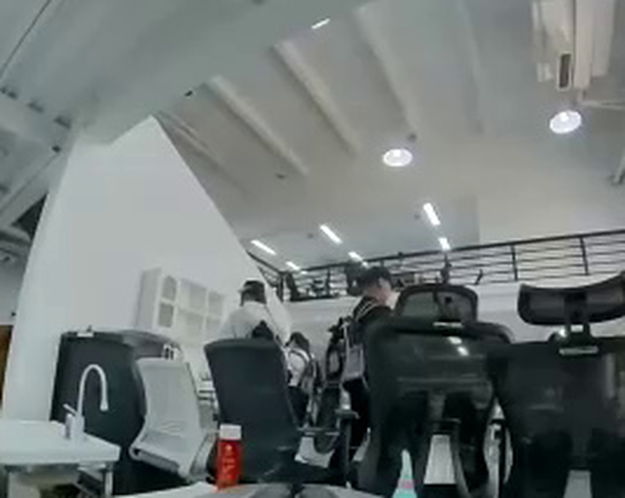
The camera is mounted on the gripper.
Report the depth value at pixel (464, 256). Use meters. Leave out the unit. 5.835
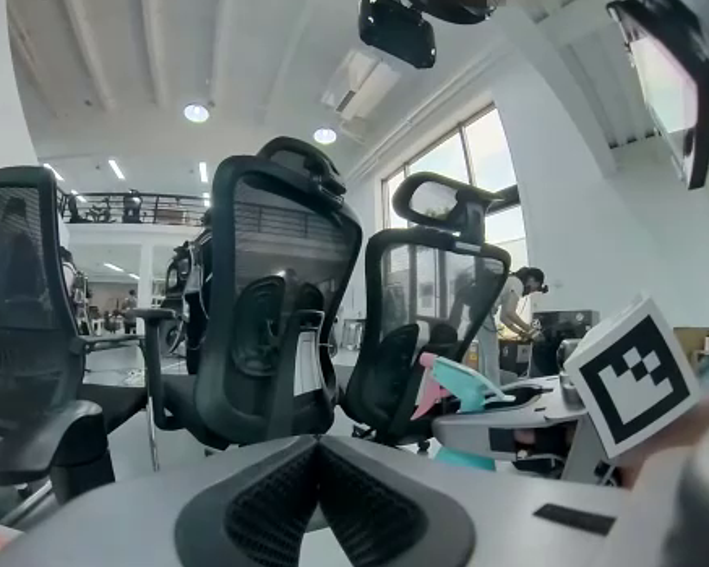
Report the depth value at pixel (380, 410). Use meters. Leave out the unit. 0.728
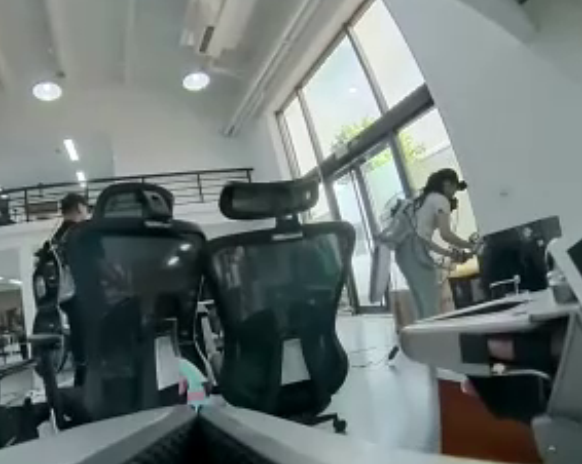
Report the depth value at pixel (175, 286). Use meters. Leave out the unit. 0.989
